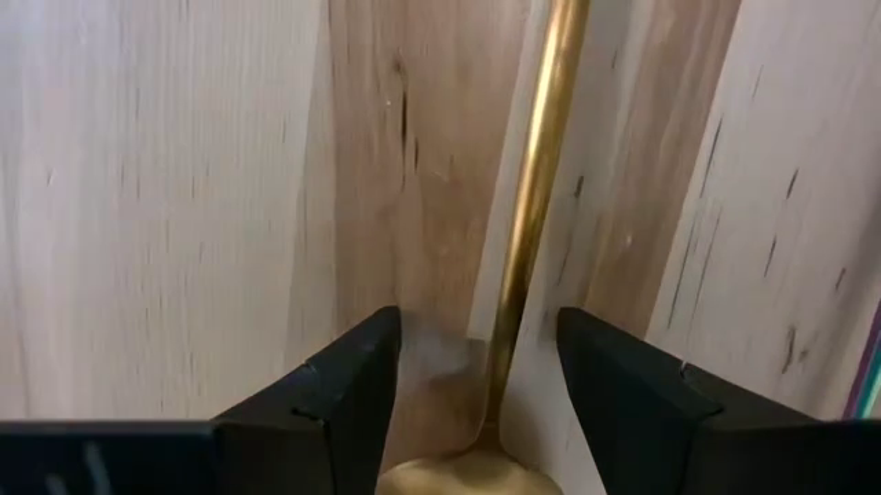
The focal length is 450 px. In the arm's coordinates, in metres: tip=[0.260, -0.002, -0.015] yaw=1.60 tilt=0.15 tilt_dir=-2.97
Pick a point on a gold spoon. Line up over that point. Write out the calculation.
Gold spoon: at (530, 219)
Where the gripper would land: (484, 328)
Error right in the picture ≈ 0.010 m
Error up in the picture ≈ 0.028 m
Picture right, in the arm's axes = (cos(yaw), sin(yaw)) = (cos(1.60), sin(1.60)) = (-0.029, 1.000)
Picture up, in the arm's axes = (-sin(yaw), cos(yaw)) = (-1.000, -0.029)
Move = error right × picture right + error up × picture up = 0.010 × (-0.029, 1.000) + 0.028 × (-1.000, -0.029) = (-0.028, 0.009) m
New position = tip + move = (0.260, -0.002) + (-0.028, 0.009) = (0.232, 0.007) m
Distance to move = √((-0.028)² + 0.009²) = 0.029 m
Lined up already (within 0.02 m)? 0.029 ≥ 0.02, so no
